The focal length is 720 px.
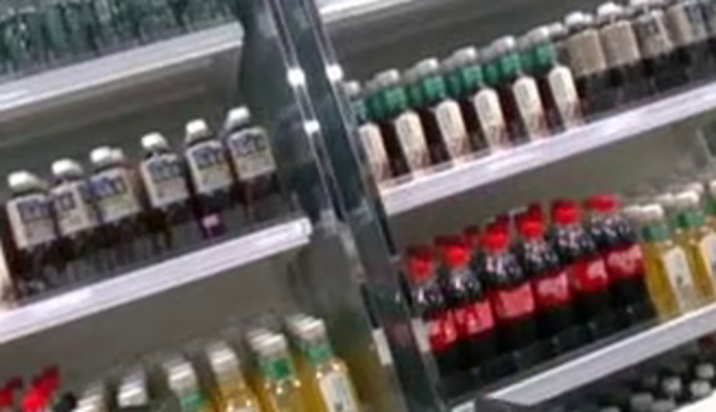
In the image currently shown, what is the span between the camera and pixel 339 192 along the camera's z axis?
1025 mm

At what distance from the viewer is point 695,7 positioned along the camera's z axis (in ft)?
4.536

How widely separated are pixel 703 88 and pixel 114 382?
116.0 centimetres

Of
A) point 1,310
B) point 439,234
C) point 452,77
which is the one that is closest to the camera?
point 1,310

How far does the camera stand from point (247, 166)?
1136 millimetres

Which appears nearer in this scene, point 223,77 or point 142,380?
point 142,380

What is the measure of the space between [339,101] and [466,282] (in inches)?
14.42

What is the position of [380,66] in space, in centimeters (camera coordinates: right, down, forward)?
(4.2, -28.2, 148.7)

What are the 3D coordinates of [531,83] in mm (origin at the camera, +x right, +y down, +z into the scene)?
(292, -207, 1274)

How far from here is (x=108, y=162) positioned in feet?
3.557

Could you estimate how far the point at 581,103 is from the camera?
131.6cm

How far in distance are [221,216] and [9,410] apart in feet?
1.413

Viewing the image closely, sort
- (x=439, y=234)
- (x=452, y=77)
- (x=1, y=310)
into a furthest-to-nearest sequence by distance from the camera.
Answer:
(x=439, y=234)
(x=452, y=77)
(x=1, y=310)

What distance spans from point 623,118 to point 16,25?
3.337ft

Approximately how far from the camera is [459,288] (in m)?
1.178

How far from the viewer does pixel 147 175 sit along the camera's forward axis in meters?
1.084

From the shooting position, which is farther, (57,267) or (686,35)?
(686,35)

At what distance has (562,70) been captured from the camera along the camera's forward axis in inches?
50.88

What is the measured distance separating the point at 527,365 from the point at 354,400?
29.3 cm

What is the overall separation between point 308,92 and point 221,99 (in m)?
0.424

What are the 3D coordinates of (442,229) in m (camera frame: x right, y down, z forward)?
(0.162, 0.049, 1.457)

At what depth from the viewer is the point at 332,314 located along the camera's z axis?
1152mm

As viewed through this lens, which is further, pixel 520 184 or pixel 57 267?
pixel 520 184
